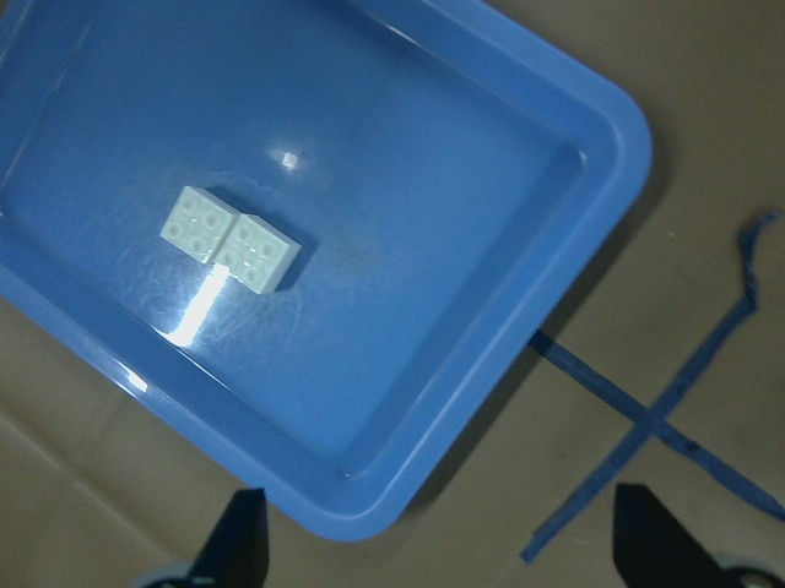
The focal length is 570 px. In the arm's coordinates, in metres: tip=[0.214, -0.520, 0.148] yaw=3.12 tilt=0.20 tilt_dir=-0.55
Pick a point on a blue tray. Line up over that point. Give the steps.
Blue tray: at (448, 165)
Where the gripper would land: (462, 408)
Gap right in the picture ~ -0.007 m
Gap up in the picture ~ 0.124 m
Picture right, in the arm's axes = (cos(yaw), sin(yaw)) = (cos(3.12), sin(3.12)) = (-1.000, 0.022)
Picture up, in the arm's axes = (-sin(yaw), cos(yaw)) = (-0.022, -1.000)
Move = gap right * picture right + gap up * picture up = -0.007 * (-1.000, 0.022) + 0.124 * (-0.022, -1.000) = (0.004, -0.124) m
New position = tip + move = (0.214, -0.520) + (0.004, -0.124) = (0.218, -0.644) m
Distance to move = sqrt(0.004**2 + (-0.124)**2) = 0.124 m
Already lined up (within 0.02 m)? 0.124 >= 0.02, so no
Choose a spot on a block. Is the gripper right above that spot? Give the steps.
Block: at (200, 221)
Where the gripper would land: (462, 408)
Gap right in the picture ~ -0.139 m
Gap up in the picture ~ 0.098 m
Picture right, in the arm's axes = (cos(yaw), sin(yaw)) = (cos(3.12), sin(3.12)) = (-1.000, 0.022)
Picture up, in the arm's axes = (-sin(yaw), cos(yaw)) = (-0.022, -1.000)
Move = gap right * picture right + gap up * picture up = -0.139 * (-1.000, 0.022) + 0.098 * (-0.022, -1.000) = (0.137, -0.101) m
New position = tip + move = (0.214, -0.520) + (0.137, -0.101) = (0.351, -0.621) m
Distance to move = sqrt(0.137**2 + (-0.101)**2) = 0.170 m
Lined up (within 0.02 m)? 0.170 >= 0.02, so no
